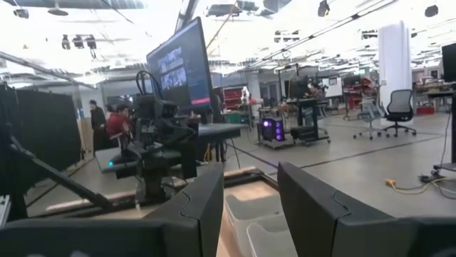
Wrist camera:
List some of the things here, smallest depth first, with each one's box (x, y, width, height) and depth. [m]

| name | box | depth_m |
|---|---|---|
| black computer monitor | [147, 17, 65, 95] | 1.259 |
| yellow power cord | [385, 178, 71, 17] | 2.695 |
| white column | [80, 89, 25, 29] | 4.808 |
| black office chair | [383, 89, 33, 48] | 4.914 |
| white column | [378, 21, 34, 88] | 4.990 |
| black computer monitor | [285, 76, 26, 23] | 5.194 |
| gray office chair | [358, 86, 27, 54] | 5.515 |
| white column | [246, 73, 15, 44] | 5.712 |
| whiteboard | [322, 77, 21, 20] | 5.804 |
| black computer monitor | [343, 75, 18, 12] | 5.838 |

